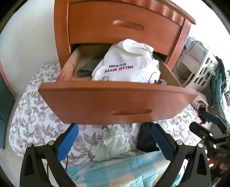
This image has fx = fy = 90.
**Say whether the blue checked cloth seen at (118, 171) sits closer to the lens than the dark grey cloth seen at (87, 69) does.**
Yep

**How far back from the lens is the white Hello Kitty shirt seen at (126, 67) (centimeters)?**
Around 23.1 centimeters

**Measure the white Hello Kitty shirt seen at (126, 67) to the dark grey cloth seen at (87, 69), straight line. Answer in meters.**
Around 0.122 meters

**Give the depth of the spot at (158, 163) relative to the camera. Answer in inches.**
Around 6.9 inches

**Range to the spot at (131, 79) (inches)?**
Around 8.4 inches

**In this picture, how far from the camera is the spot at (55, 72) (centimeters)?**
Around 52.8 centimeters

